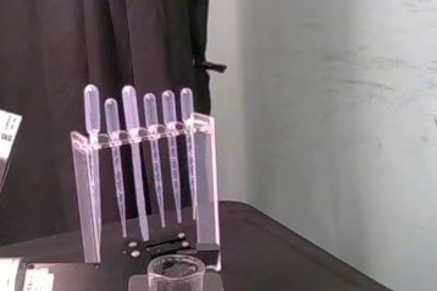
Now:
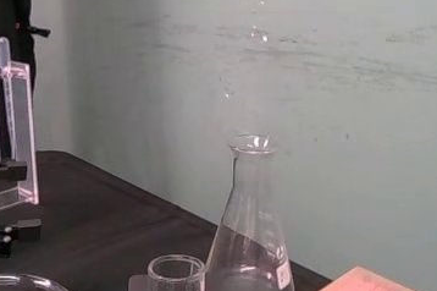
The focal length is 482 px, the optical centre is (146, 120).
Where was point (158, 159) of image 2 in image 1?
[350, 211]
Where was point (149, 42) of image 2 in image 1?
[340, 77]
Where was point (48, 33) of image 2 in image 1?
[224, 68]
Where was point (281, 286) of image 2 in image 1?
out of view
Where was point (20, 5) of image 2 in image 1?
[196, 41]
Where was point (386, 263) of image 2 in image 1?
out of view
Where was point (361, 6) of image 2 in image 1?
out of view
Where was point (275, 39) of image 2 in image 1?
out of view
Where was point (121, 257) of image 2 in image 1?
out of view
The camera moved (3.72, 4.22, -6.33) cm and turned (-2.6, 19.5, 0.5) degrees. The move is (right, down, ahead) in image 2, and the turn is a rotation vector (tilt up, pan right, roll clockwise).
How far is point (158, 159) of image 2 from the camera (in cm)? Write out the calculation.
Match in image 1: (350, 211)
Lens distortion: small
Without the rotation = (350, 211) rotated by (2.6, -19.5, -0.5) degrees = (175, 181)
Shift in y = 181 - 159 = 22 px
Pixels from centre = 181 - 120 = 61 px
Depth = (focal length · move down - pixels from centre · move ahead) / shift = (482 · 4.22 - 61 · (-6.33)) / 22 = (2034.04 - (-386.13)) / 22 = 2420.17 / 22 = 110.0 cm
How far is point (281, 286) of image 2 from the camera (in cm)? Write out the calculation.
Match in image 1: out of view, so can't triangulate
Depth by eye ≈ 41.2 cm
